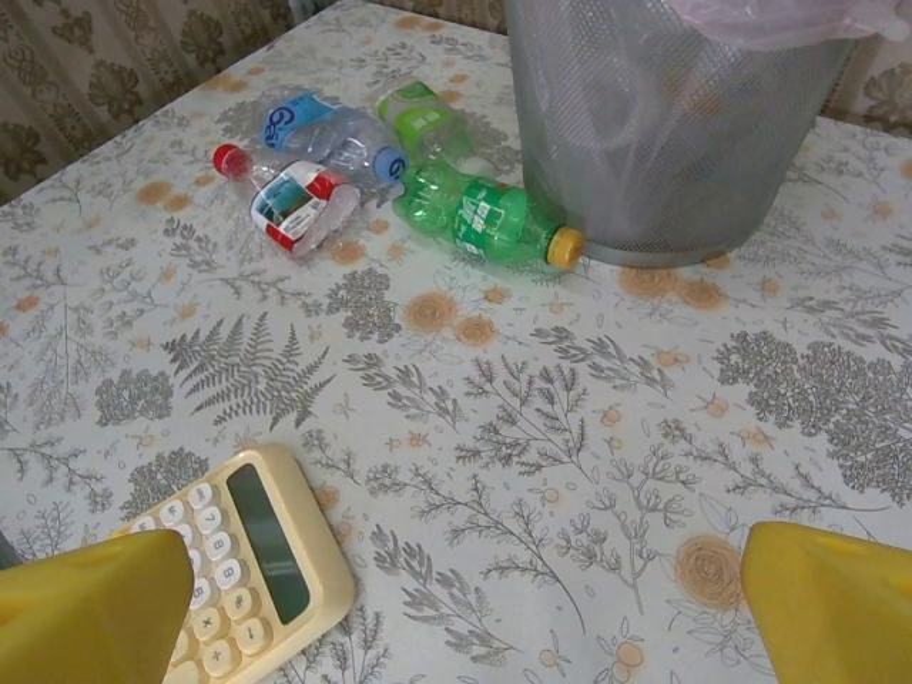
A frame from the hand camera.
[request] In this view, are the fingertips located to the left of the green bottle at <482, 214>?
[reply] yes
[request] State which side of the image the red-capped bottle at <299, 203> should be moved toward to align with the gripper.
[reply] right
